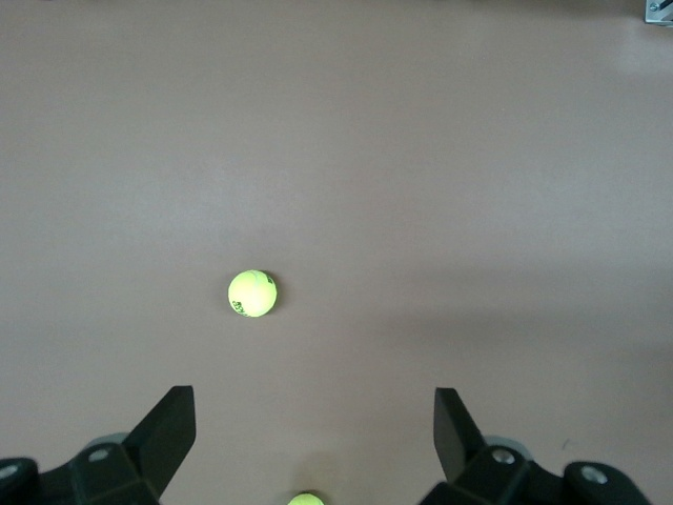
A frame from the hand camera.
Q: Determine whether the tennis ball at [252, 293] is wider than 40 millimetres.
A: Yes.
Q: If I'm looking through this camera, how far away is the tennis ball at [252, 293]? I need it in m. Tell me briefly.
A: The depth of the tennis ball at [252, 293] is 0.566 metres.
